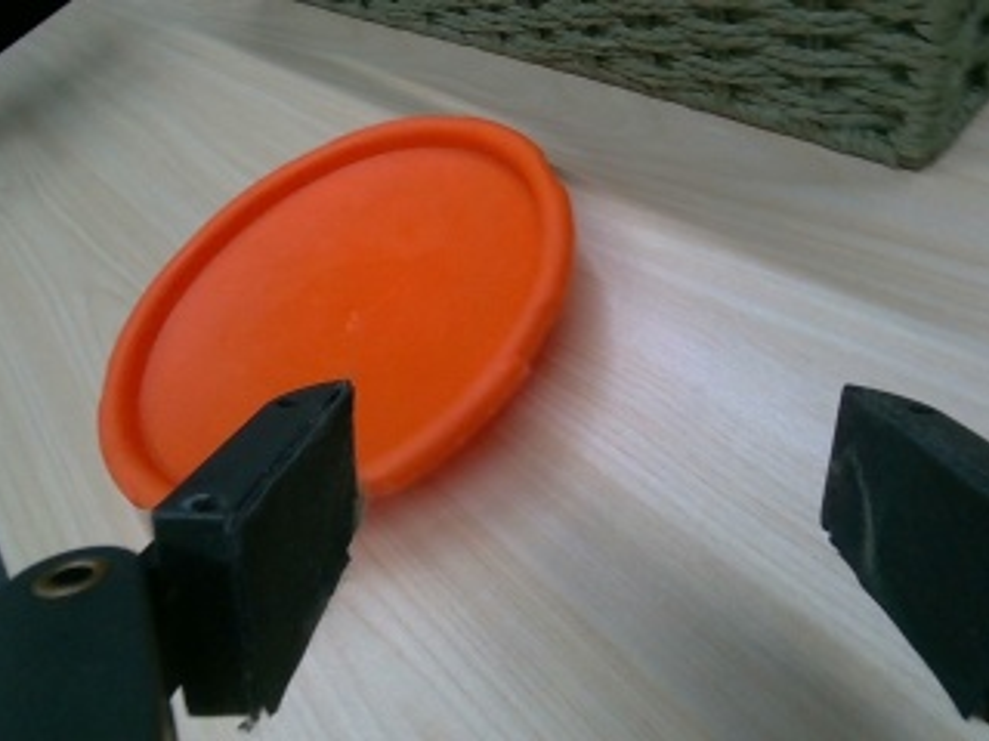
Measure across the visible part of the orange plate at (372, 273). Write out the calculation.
Physical size ≈ 14.1 cm
Edges: (118, 477), (558, 184)
Size in pixels = √((558 − 118)² + (477 − 184)²) = 529 px
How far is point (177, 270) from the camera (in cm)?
23.3
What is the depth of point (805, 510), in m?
0.140
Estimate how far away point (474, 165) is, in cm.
21.9
